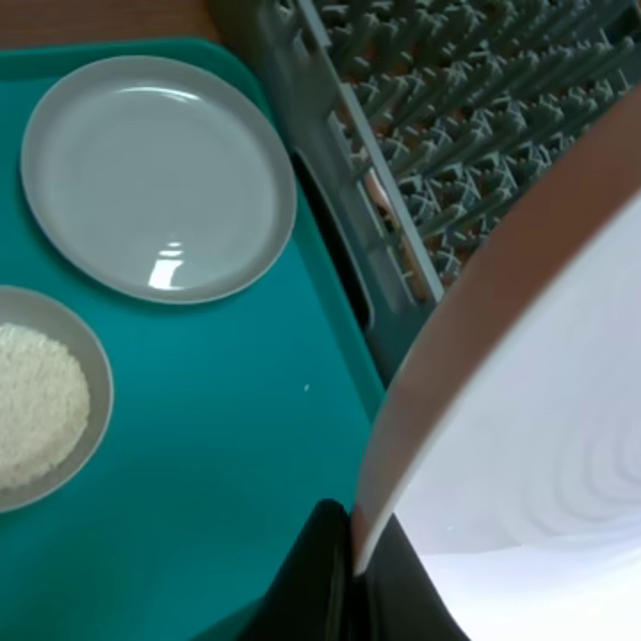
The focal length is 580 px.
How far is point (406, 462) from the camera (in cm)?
7.5
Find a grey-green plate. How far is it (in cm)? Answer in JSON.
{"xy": [159, 180], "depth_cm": 41.6}
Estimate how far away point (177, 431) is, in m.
0.38
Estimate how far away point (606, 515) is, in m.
0.15
